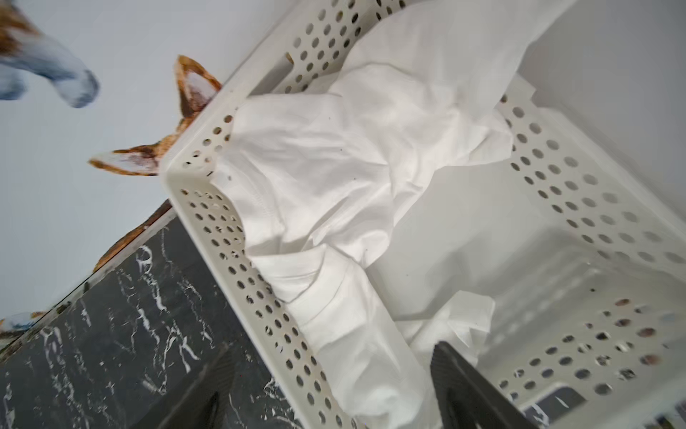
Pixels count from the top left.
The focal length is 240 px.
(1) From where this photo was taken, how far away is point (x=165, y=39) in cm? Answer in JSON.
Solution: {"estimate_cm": 17.8}
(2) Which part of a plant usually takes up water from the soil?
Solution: The roots
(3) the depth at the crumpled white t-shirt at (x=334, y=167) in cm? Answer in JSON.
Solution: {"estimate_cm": 21.7}
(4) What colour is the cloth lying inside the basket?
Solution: The cloth is white.
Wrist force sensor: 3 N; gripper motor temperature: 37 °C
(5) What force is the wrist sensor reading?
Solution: 3 N
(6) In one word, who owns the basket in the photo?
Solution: Unknown
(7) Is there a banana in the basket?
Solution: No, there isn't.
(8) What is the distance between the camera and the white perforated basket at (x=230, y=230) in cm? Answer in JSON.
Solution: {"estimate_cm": 24.7}
